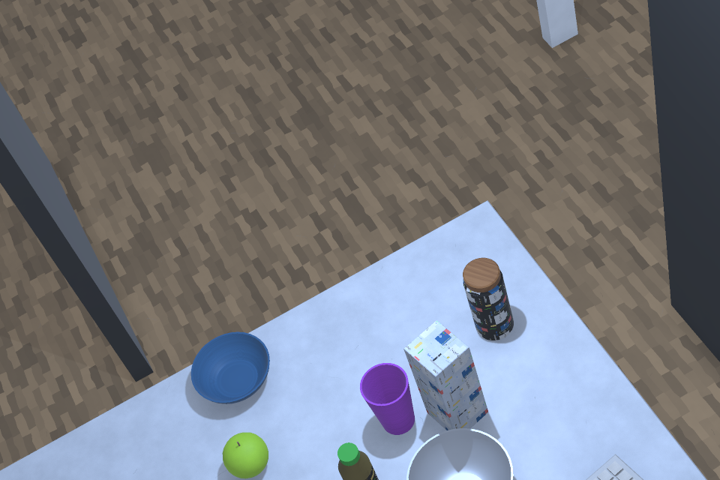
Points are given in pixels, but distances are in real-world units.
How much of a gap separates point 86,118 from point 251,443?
1719mm

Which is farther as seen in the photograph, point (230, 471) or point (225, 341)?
point (225, 341)

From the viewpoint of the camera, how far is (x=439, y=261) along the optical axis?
2266 millimetres

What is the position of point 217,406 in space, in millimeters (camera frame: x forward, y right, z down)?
(2194, -226, 264)

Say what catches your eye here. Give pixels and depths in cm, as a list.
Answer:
- box (446, 378): 194.0 cm
- jar (487, 298): 205.5 cm

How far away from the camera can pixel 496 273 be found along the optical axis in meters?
2.044

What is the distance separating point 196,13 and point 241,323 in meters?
1.041

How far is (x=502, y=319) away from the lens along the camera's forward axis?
210.7cm

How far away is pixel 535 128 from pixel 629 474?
4.596 feet

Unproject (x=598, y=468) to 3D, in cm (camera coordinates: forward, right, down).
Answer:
(197.4, 34.1, 32.6)

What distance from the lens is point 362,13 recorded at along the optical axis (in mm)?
3581

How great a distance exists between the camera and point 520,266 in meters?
2.225

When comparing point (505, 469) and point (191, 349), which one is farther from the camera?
point (191, 349)

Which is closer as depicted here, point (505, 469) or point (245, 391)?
point (505, 469)

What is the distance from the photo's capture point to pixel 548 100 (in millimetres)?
3265

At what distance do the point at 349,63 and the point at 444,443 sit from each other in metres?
1.645

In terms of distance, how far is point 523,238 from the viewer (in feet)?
9.988

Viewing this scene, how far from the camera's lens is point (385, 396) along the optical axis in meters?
2.093
